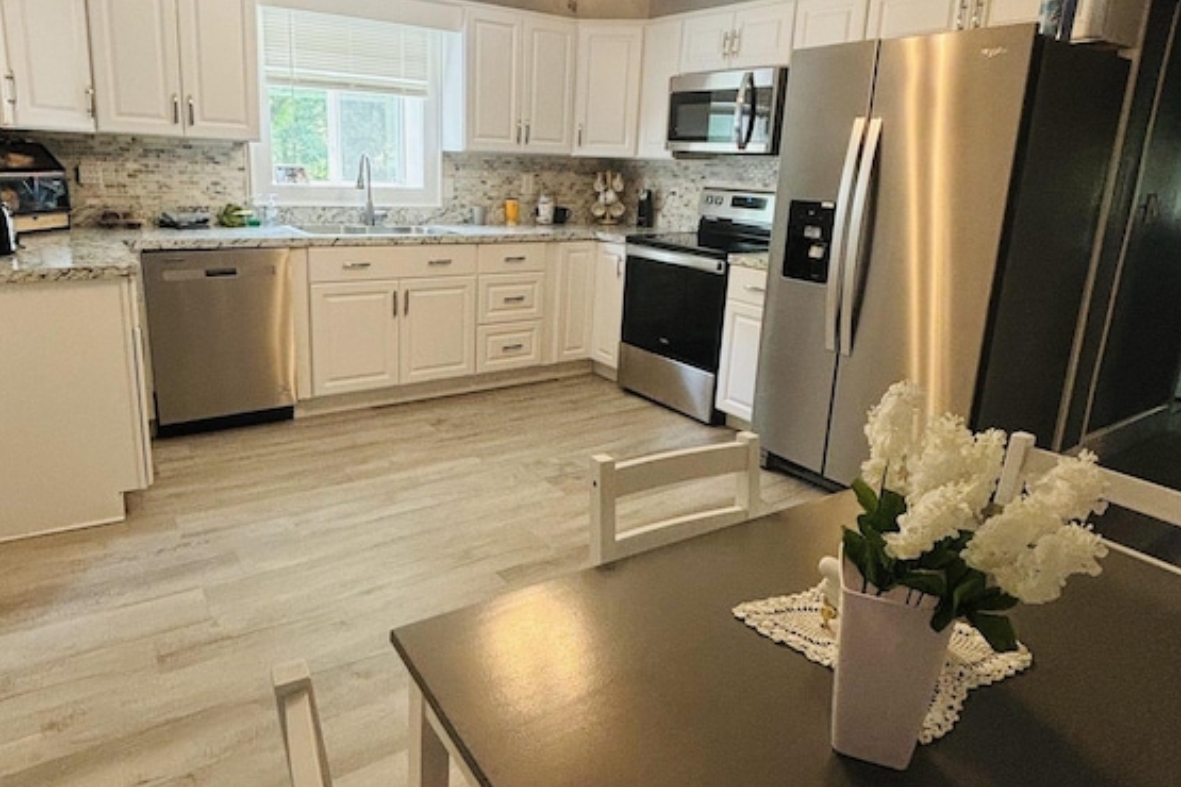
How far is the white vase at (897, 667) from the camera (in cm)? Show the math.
Opposite edges: (899, 588), (886, 769)
True size ≈ 19.7 cm
Apparent size = √((899 - 886)² + (769 - 588)²) = 181 px
Focal length ≈ 740 px
Depth = focal length · true size / apparent size = 740 · 19.7 / 181 = 80.5 cm
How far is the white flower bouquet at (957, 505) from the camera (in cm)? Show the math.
Opposite edges: (854, 479), (1097, 573)
True size ≈ 26.5 cm
Apparent size = √((1097 - 854)² + (573 - 479)²) = 261 px
Depth = focal length · true size / apparent size = 740 · 26.5 / 261 = 75.1 cm
